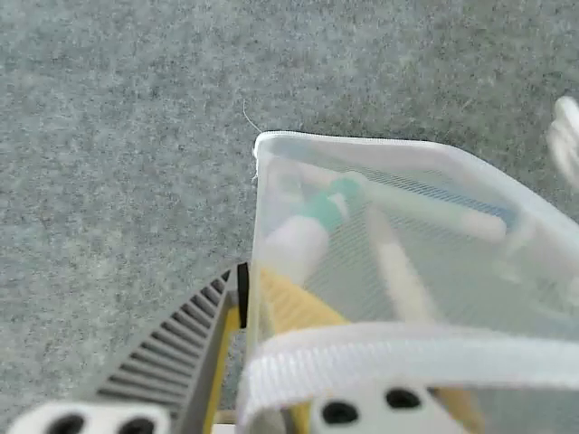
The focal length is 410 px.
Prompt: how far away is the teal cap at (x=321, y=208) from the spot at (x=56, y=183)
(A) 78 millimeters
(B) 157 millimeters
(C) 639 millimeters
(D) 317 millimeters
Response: B

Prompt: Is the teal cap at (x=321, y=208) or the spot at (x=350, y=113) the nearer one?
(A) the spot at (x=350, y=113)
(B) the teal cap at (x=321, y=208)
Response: B

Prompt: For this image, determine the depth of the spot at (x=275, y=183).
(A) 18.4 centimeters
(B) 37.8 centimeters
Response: A

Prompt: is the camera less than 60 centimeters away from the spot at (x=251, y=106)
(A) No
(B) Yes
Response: B

